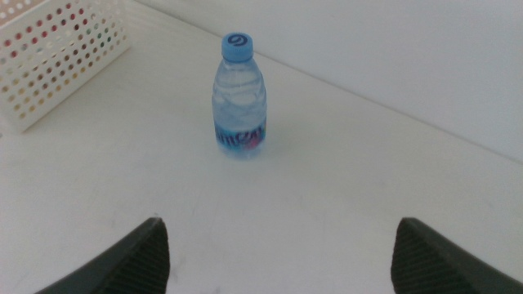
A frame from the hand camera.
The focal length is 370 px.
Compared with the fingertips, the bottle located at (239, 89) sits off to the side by 1.2 in to the left.
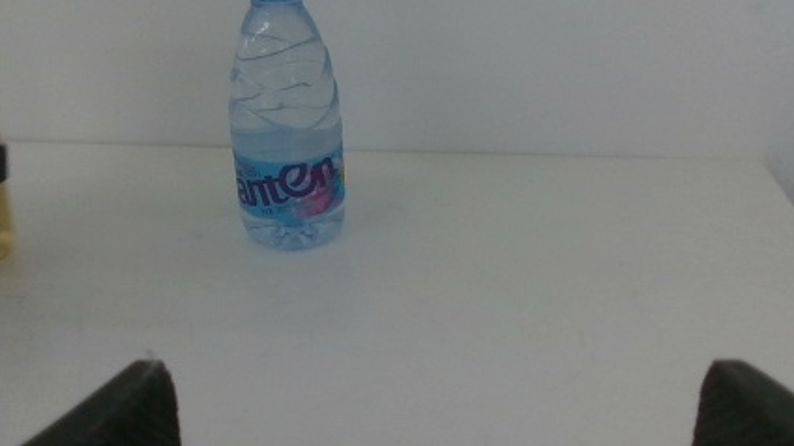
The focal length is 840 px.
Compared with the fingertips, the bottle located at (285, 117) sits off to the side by 2.6 in to the left.
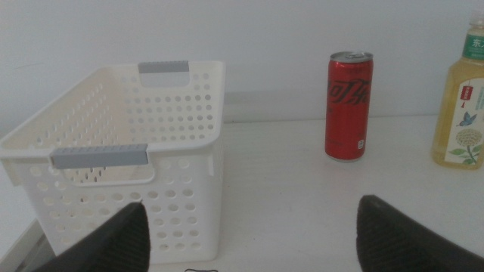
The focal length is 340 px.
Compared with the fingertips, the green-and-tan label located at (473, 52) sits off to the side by 10.6 in to the right.
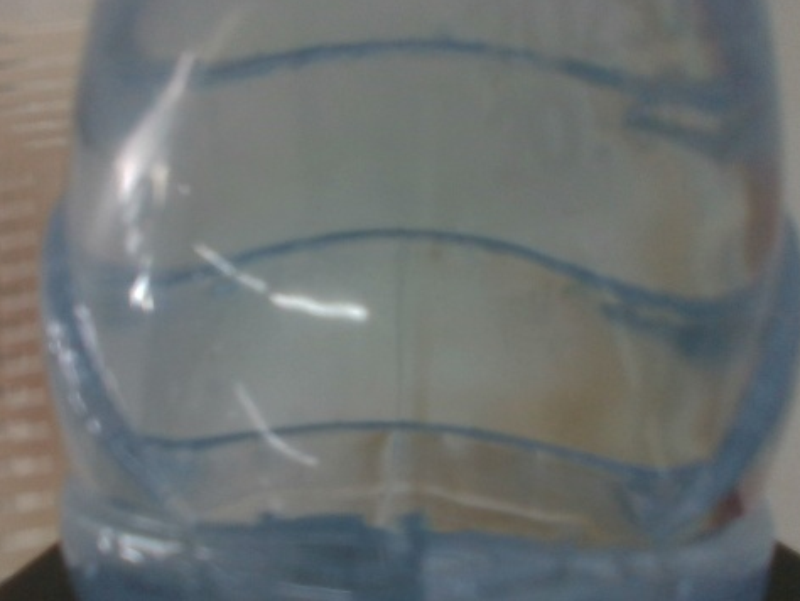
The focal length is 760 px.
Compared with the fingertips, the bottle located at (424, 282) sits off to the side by 0.6 in to the right.
